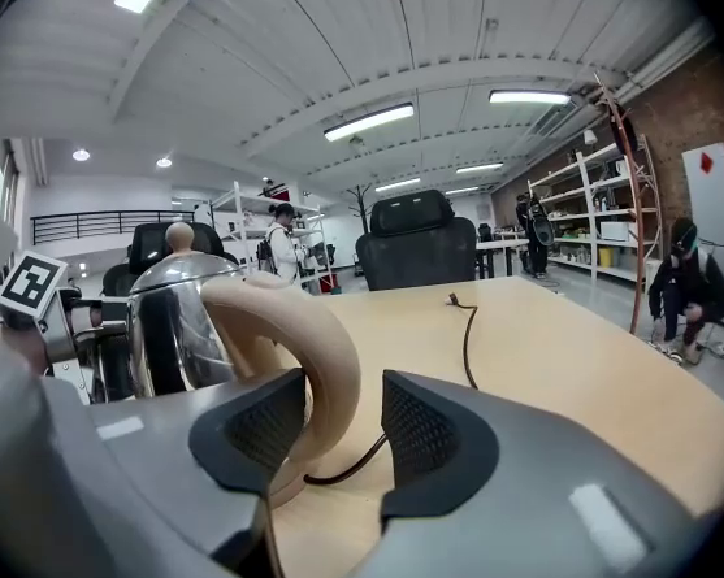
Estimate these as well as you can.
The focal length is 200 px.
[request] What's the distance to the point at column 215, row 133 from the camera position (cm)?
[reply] Approximately 116.9 centimetres.
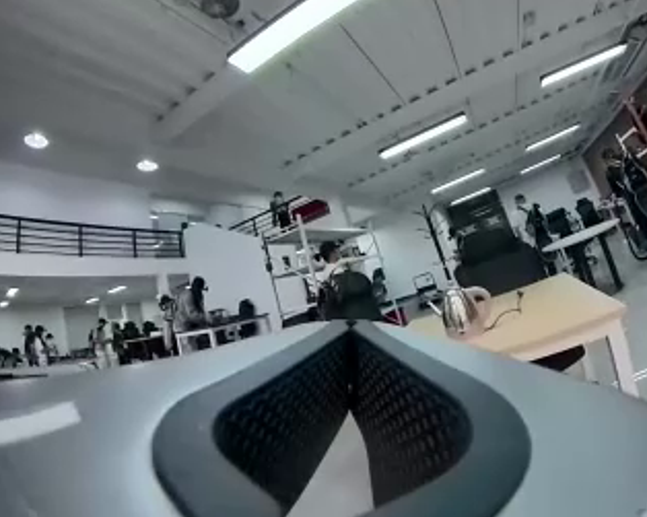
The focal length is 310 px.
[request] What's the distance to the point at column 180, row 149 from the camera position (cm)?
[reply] Approximately 189.7 centimetres.
